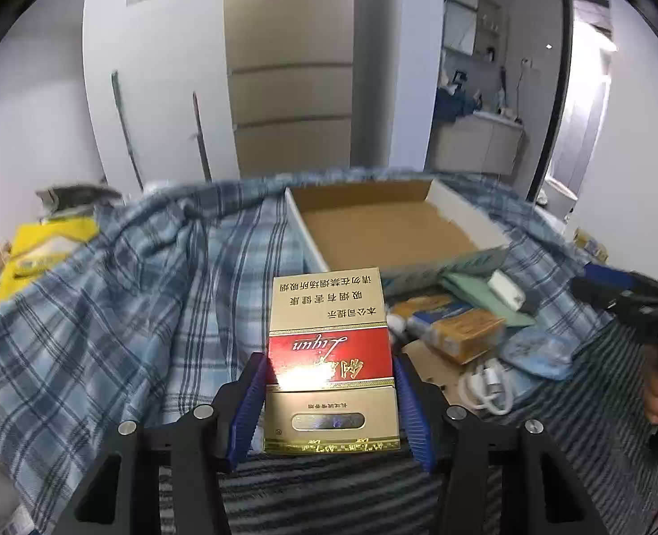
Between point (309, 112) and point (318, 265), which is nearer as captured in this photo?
point (318, 265)

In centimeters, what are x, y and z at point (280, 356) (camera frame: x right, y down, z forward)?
(-2.1, 3.8, 11.4)

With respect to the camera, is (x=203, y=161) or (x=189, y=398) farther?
(x=203, y=161)

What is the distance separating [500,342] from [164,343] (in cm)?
29.0

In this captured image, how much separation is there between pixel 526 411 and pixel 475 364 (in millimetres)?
66

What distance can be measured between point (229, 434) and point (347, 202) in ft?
1.193

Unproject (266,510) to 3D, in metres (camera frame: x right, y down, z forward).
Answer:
(-0.032, 0.122, 0.096)

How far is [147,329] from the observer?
8.16 inches

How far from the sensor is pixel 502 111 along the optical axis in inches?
57.64

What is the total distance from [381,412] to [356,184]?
13.28 inches

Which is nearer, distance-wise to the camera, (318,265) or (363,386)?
(363,386)

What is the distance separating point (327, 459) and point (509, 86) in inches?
97.62

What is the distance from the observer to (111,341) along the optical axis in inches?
7.30

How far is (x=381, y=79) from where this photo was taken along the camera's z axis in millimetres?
1220

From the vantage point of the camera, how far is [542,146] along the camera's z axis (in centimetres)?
141.2

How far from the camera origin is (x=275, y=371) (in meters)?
0.109

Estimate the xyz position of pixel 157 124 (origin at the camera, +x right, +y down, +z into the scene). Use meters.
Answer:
(-1.006, -0.868, 1.228)

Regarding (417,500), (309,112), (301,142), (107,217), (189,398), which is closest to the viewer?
(417,500)

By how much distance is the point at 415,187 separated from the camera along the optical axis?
41.3cm

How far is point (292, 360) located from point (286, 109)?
1167mm

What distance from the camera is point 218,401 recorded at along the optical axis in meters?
0.076

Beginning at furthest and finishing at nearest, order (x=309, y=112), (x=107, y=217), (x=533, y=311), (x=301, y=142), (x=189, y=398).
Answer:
(x=301, y=142) > (x=309, y=112) > (x=107, y=217) > (x=533, y=311) > (x=189, y=398)

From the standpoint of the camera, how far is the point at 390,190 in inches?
15.93
